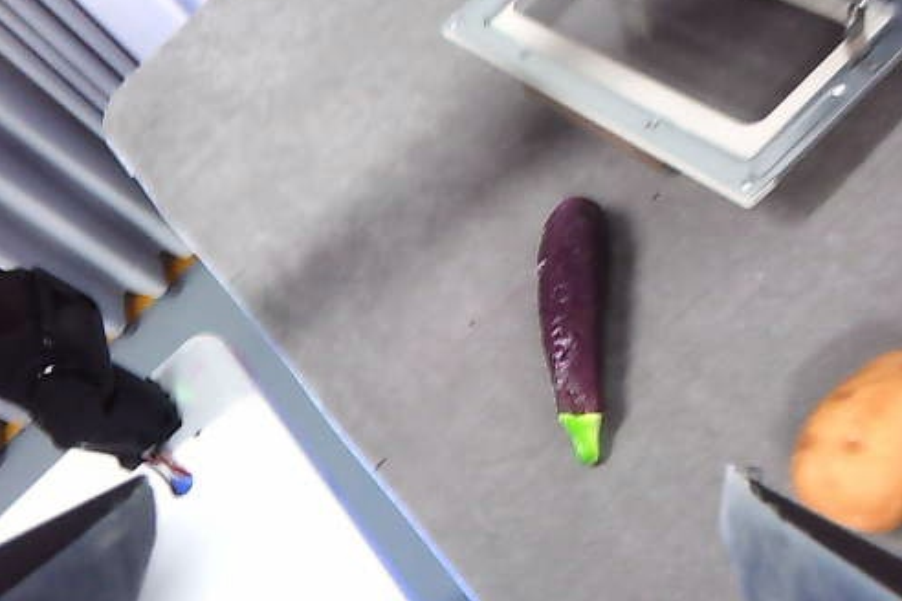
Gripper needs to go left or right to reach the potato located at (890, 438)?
right
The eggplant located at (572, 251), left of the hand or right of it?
right
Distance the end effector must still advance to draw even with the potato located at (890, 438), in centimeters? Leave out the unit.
20.2
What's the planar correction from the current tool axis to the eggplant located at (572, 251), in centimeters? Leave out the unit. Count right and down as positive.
[7.4, 5.9]
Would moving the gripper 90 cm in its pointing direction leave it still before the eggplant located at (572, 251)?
No.
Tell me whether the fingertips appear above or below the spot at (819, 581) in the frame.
Above.
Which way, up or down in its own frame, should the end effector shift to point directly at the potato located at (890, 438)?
down
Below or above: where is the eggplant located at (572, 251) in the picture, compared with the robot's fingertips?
Above.
